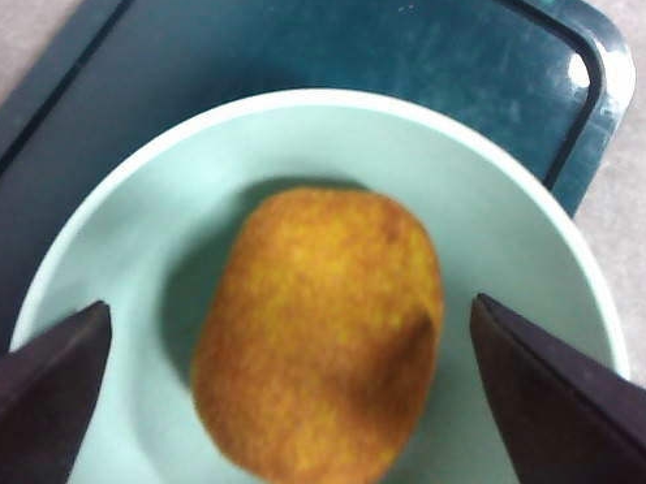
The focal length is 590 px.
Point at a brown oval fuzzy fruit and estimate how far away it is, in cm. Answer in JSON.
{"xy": [319, 332], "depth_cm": 12.4}
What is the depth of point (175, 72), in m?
0.19
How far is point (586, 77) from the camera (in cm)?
19.6
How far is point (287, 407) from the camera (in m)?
0.12
